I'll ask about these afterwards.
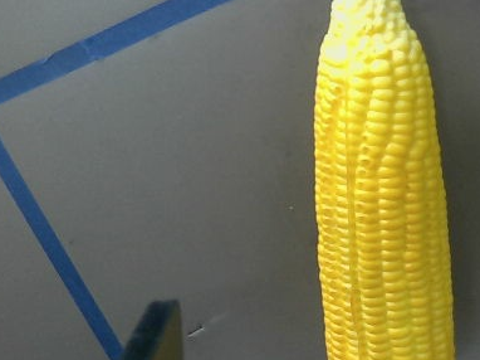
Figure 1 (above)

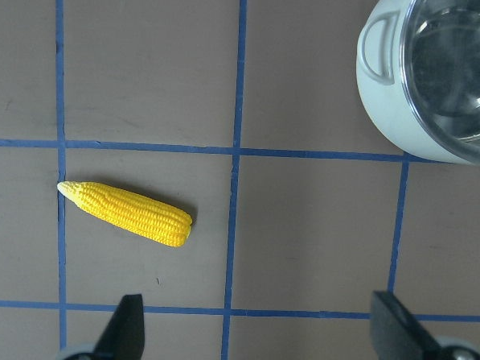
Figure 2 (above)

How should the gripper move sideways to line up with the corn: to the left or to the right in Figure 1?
right
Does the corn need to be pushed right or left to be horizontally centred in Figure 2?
right
